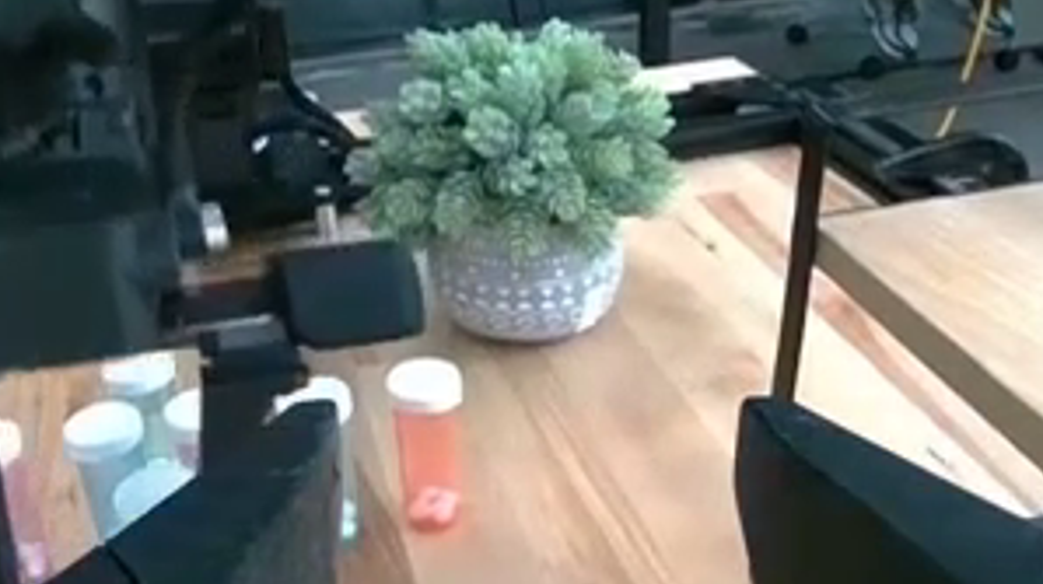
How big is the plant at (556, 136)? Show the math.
Physical size ≈ 12.9 cm
Endpoints: (372, 136), (663, 136)
Size in the image = 663 - 372 = 291 px
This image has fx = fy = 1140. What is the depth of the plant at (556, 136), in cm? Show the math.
Distance = focal length × physical size / size in the image = 1140 × 12.9 / 291 = 50.5 cm
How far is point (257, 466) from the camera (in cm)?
8.8
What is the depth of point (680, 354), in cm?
52.3
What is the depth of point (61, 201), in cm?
26.3
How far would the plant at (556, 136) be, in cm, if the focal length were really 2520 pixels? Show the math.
Distance = focal length × physical size / size in the image = 2520 × 12.9 / 291 = 111.7 cm
